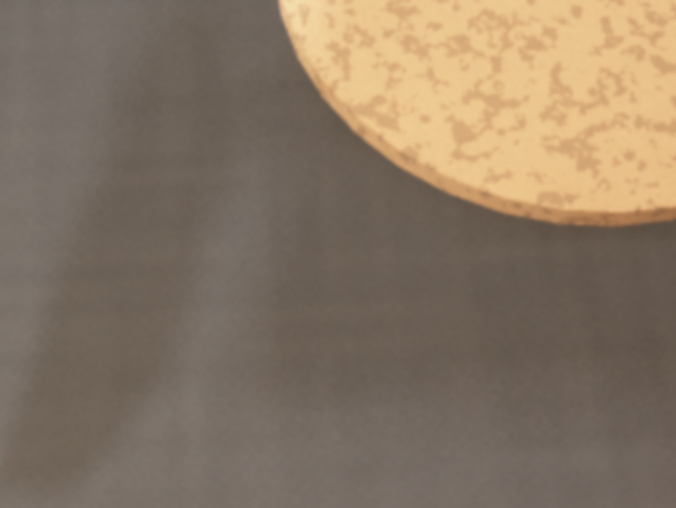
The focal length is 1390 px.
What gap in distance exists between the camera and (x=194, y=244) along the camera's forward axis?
0.611 ft

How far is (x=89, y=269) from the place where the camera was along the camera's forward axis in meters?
0.184

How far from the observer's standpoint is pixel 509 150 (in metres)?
0.190

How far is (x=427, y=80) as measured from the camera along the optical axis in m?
0.195
